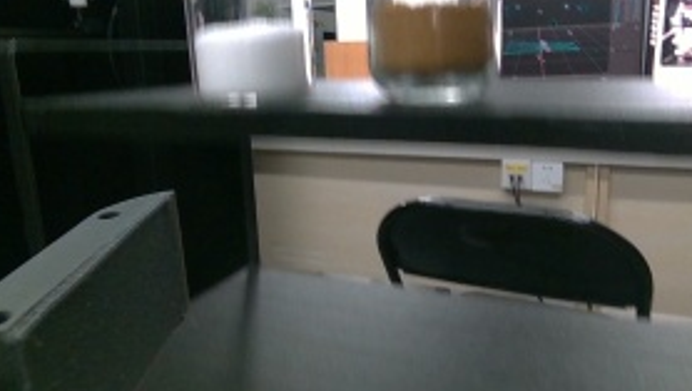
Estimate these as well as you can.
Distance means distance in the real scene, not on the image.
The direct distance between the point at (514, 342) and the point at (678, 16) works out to 156.5 centimeters.
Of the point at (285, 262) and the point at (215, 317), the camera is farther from the point at (285, 262).
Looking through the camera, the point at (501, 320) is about 37.7 centimeters away.
